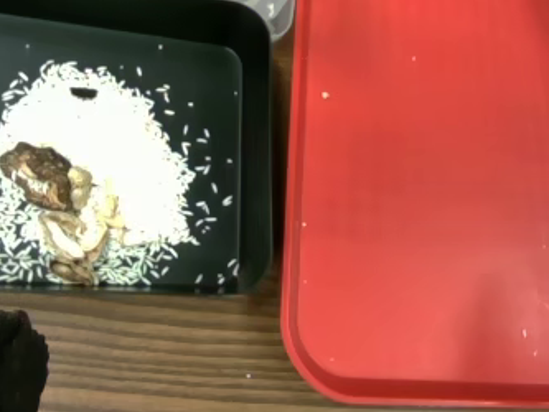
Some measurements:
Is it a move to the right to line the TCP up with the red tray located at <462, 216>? Yes
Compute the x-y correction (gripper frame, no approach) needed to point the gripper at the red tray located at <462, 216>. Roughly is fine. 12 centimeters right, 14 centimeters down
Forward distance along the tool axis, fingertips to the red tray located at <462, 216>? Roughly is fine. 26 centimeters
